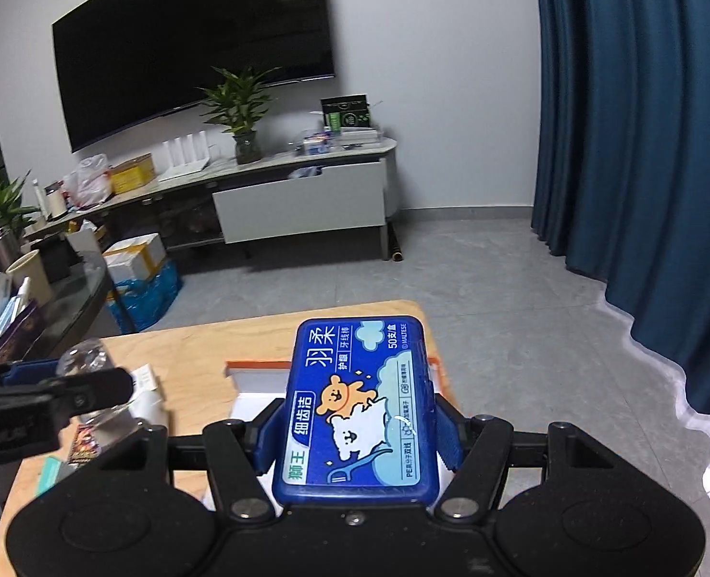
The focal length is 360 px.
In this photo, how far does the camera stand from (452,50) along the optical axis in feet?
4.135

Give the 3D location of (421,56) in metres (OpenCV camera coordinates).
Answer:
(0.282, -1.000, 1.288)

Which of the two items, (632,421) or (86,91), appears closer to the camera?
(632,421)

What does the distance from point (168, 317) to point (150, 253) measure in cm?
26.0

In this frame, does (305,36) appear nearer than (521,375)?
No

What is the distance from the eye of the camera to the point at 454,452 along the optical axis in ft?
0.316

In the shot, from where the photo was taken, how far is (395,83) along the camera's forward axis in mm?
1367

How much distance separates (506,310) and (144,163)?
1631 mm

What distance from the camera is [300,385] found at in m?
0.127

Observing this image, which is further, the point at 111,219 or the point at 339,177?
the point at 111,219

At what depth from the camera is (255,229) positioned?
128.5 cm

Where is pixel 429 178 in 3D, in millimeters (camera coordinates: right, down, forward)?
(347, -525, 1622)

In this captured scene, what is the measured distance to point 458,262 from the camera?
4.565 feet

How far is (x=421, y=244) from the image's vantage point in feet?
5.055

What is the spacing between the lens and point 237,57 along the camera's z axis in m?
1.219

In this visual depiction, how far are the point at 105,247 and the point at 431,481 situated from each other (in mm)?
1643

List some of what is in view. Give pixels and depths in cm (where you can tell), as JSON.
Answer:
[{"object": "small colourful card", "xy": [82, 444], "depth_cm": 30.9}, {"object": "blue floss-pick box", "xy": [360, 408], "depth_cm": 11.8}, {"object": "bottle", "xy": [82, 360]}, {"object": "glass side table", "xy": [80, 299]}]

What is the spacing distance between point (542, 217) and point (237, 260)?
140.4 cm
